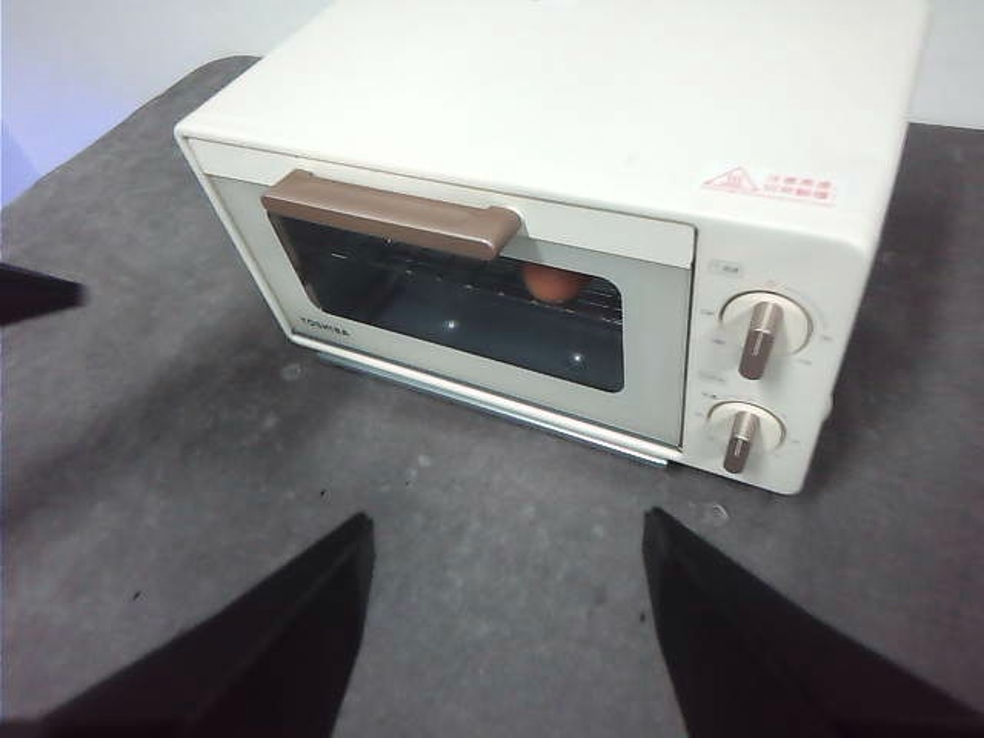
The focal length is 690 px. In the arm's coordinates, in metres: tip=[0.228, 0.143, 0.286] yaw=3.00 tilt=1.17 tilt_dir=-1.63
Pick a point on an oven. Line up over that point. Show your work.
Oven: pixel (585, 108)
Going straight down, the gripper lands: below the image
Gap right in the image ≈ 0.029 m
Gap up in the image ≈ 0.259 m
Image right, in the arm's axes = (cos(yaw), sin(yaw)) = (cos(3.00), sin(3.00)) = (-0.990, 0.141)
Image up, in the arm's axes = (-sin(yaw), cos(yaw)) = (-0.141, -0.990)
Move = gap right × image right + gap up × image up = 0.029 × (-0.990, 0.141) + 0.259 × (-0.141, -0.990) = (-0.065, -0.252) m
New position = tip + move = (0.228, 0.143) + (-0.065, -0.252) = (0.163, -0.109) m
Distance to move = √((-0.065)² + (-0.252)²) = 0.260 m
Already lined up (within 0.02 m)? 0.260 ≥ 0.02, so no
